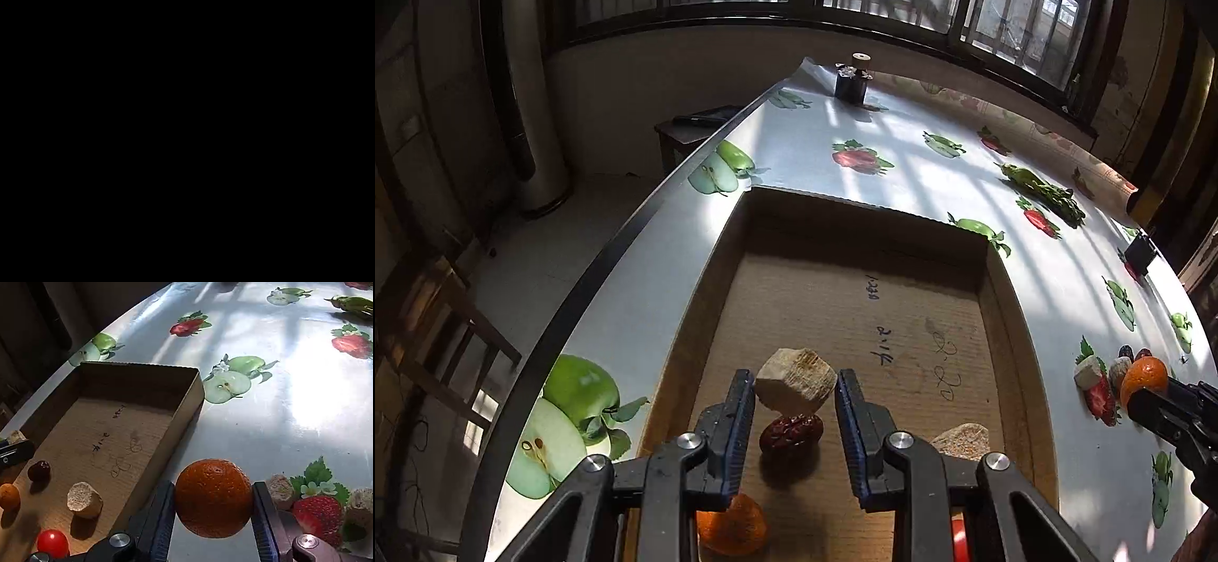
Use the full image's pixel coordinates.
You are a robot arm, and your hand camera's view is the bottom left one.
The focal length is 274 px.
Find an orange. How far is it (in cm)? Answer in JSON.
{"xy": [212, 498], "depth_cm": 10.3}
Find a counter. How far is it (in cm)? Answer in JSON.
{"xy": [324, 395], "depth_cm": 27.0}
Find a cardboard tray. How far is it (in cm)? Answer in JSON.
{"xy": [142, 369], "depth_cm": 31.9}
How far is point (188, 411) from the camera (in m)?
0.271
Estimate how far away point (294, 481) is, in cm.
21.3
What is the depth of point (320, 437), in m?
0.237
